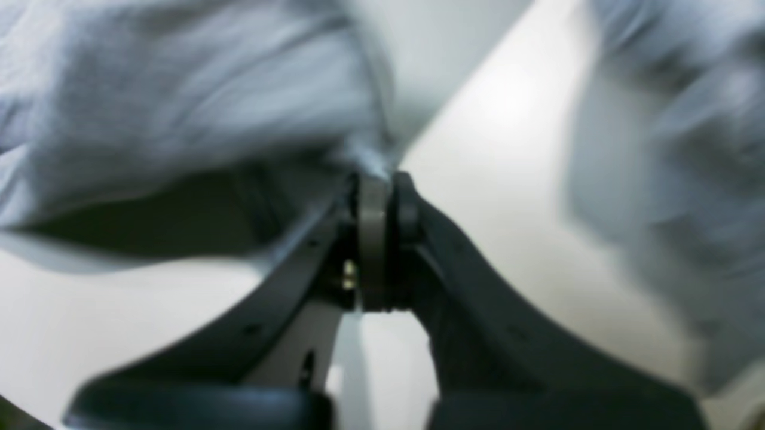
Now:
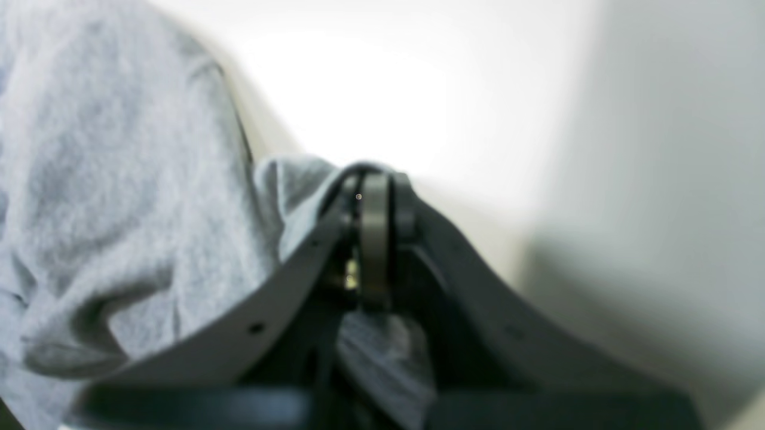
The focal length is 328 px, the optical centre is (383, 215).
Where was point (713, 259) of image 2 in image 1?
[391, 71]
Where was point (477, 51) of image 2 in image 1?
out of view
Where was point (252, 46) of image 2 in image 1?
out of view
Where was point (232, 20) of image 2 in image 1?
out of view
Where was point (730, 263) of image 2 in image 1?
[398, 72]
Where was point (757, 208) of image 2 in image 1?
[406, 42]
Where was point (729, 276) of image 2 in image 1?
[399, 79]
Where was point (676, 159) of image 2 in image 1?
[369, 21]
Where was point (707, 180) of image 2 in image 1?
[383, 30]
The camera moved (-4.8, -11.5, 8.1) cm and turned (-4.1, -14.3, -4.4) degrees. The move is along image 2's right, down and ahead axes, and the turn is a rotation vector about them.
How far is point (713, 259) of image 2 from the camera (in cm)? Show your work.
Match in image 1: (391, 71)
Lens distortion: small
Without the rotation = (391, 71) rotated by (4.1, 14.3, 4.4) degrees = (490, 39)
Shift in x = 490 - 713 = -223 px
Pixels from centre = 490 - 383 = 107 px
Depth = (focal length * move right - pixels from centre * move ahead) / shift = (328 * (-4.8) - 107 * 8.1) / (-223) = (-1574.4 - 866.7) / (-223) = -2441.1 / (-223) = 10.9 cm
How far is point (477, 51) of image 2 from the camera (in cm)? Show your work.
Match in image 1: out of view, so can't triangulate
Estimated depth: about 12.9 cm
